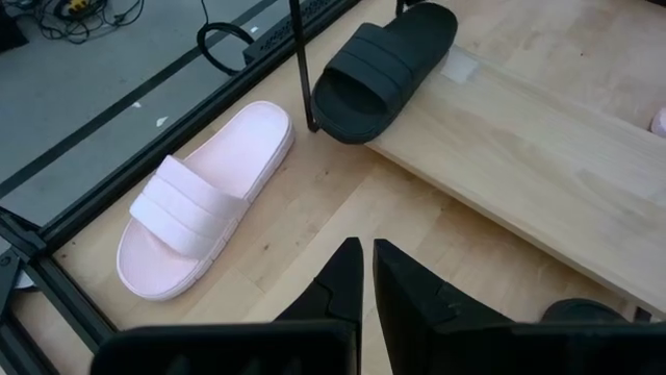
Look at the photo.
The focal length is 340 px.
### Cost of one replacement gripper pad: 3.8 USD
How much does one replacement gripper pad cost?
3.8 USD

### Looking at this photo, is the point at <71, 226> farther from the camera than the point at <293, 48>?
Nope

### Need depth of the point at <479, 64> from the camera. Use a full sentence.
The estimated depth of the point at <479, 64> from the camera is 16.7 in.

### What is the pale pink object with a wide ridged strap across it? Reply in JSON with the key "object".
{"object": "slide sandal"}

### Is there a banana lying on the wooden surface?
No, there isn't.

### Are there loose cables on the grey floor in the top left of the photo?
Yes, some dark cables lie on the grey floor there.

